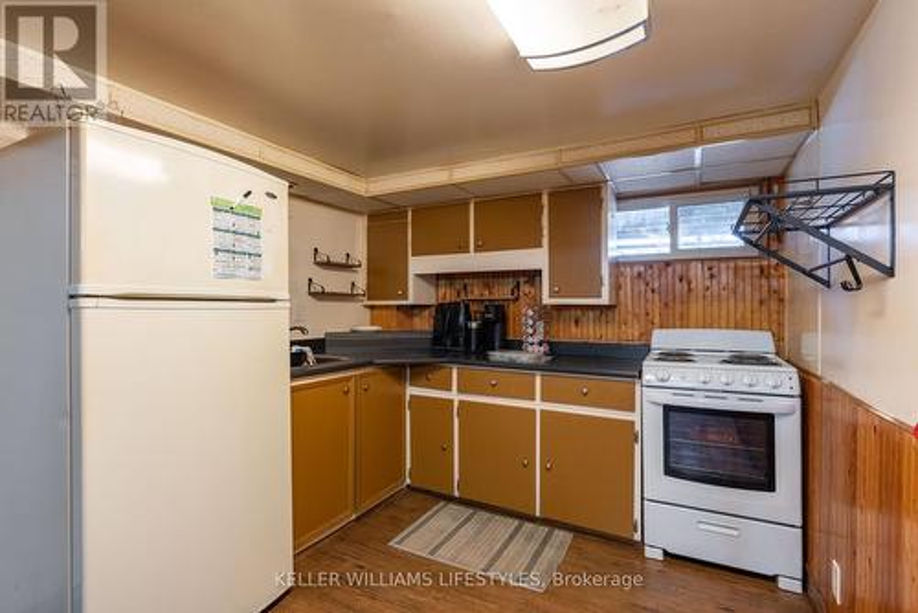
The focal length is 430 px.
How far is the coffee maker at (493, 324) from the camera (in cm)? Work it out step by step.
Edges: (493, 302), (493, 350)
Physical span: about 35.6 cm
Apparent span = 350 - 302 = 48 px
Depth = focal length * physical span / apparent span = 430 * 35.6 / 48 = 318.9 cm
